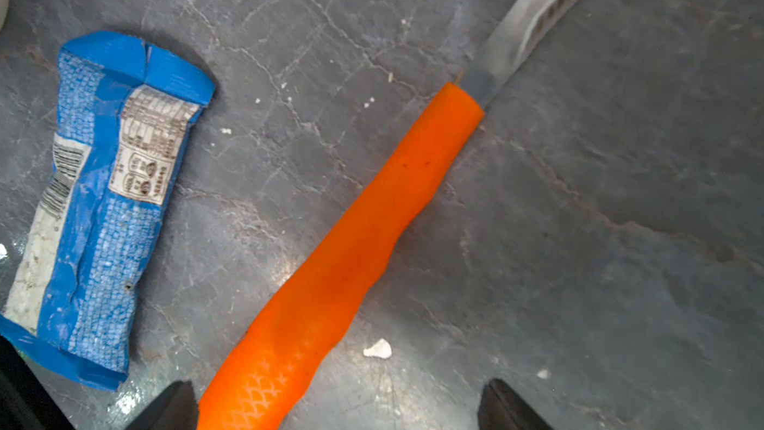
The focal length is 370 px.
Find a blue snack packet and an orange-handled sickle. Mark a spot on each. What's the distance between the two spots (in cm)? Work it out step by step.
Blue snack packet: at (136, 94), depth ≈ 13.4 cm
Orange-handled sickle: at (263, 378), depth ≈ 12.4 cm
Gap in the image plane ≈ 10.4 cm
Depth gap = 13.4 − 12.4 = 1.0 cm
Distance = √(gap in the image plane² + depth gap²) = √(10.4² + 1.0²) = 10.4 cm
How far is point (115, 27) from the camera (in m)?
0.15
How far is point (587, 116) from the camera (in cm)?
11.6
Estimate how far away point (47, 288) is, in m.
0.14
